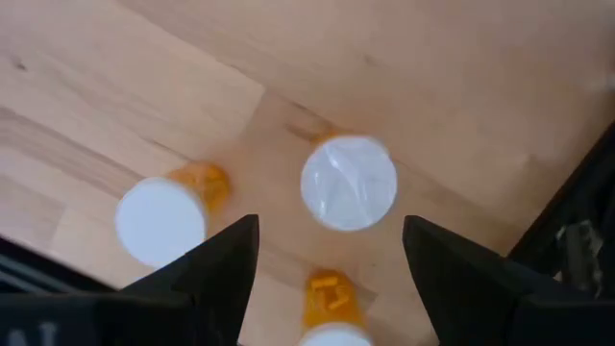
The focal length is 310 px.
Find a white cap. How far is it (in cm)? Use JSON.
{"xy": [160, 216], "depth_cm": 15.9}
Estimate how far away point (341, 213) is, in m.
0.16
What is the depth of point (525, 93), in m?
0.20
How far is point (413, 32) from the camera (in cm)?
19.3
